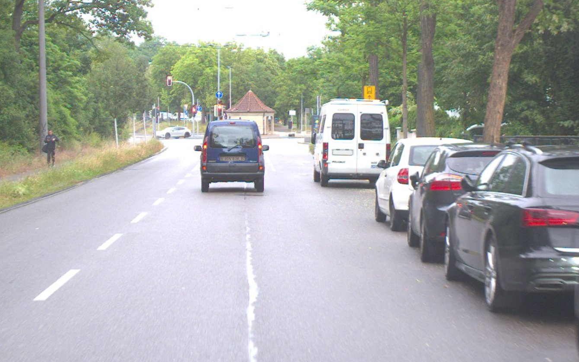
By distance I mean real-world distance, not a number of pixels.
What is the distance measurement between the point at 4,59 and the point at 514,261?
65.9 metres

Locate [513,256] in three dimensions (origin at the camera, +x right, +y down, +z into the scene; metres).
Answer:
(1.84, 0.62, 12.22)

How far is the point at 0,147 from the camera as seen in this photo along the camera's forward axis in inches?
2390

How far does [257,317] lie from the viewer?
1219 cm

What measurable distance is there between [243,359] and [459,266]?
6153 mm

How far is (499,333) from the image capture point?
37.5ft

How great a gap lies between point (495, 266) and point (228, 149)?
79.0 ft

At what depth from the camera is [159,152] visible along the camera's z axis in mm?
78359

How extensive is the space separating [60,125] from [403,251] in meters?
57.5

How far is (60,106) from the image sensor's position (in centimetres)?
7546

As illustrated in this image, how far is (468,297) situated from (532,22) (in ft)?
70.1

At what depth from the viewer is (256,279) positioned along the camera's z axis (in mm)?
15583

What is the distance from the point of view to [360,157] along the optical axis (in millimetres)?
42003

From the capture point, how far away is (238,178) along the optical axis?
37430 millimetres

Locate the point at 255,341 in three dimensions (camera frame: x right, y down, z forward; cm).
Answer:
(-24, 116, 1077)

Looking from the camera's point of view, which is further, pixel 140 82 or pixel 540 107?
pixel 140 82

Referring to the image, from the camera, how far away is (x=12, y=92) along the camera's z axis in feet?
232

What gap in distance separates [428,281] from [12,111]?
57.3m

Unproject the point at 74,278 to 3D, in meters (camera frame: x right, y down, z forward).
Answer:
(-2.24, 1.01, 15.47)
